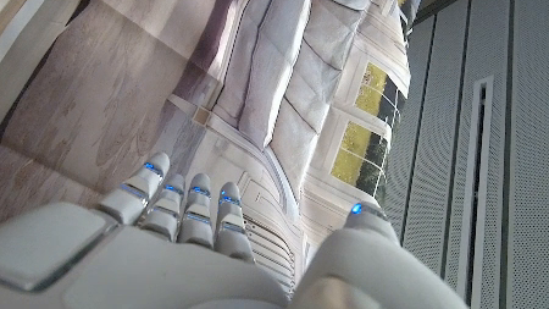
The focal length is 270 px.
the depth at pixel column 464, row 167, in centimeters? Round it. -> 138 cm
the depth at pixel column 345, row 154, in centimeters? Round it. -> 74 cm
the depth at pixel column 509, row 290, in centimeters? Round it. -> 107 cm
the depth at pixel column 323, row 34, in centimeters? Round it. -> 79 cm
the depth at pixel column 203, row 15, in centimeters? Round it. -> 47 cm
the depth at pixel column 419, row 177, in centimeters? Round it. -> 149 cm
